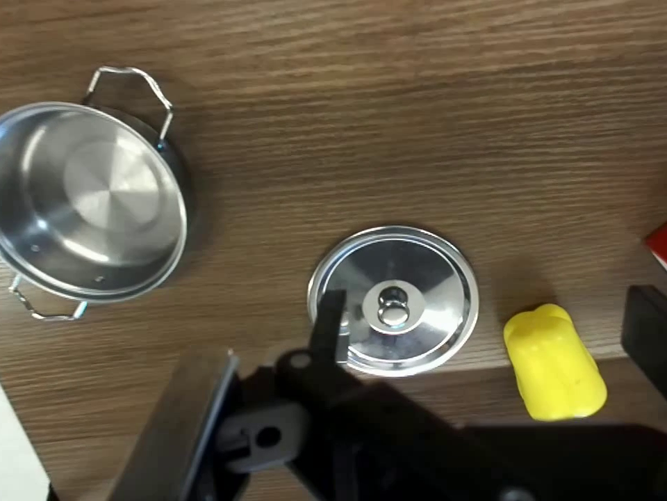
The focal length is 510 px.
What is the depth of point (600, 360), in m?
0.32
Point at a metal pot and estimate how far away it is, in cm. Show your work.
Position in the image: (79, 181)
Edge pixels: (45, 102), (137, 296)
Size in the image = sqrt((137 - 45)^2 + (296 - 102)^2) = 215 px
True size ≈ 10.4 cm
Depth = focal length * true size / size in the image = 510 * 10.4 / 215 = 24.7 cm
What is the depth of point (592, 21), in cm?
24.1
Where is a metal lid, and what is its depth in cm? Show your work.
Position in the image: (404, 273)
Edge pixels: (346, 238), (447, 359)
Size in the image = sqrt((447 - 346)^2 + (359 - 238)^2) = 158 px
True size ≈ 9.8 cm
Depth = focal length * true size / size in the image = 510 * 9.8 / 158 = 31.6 cm
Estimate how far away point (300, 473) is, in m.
0.11
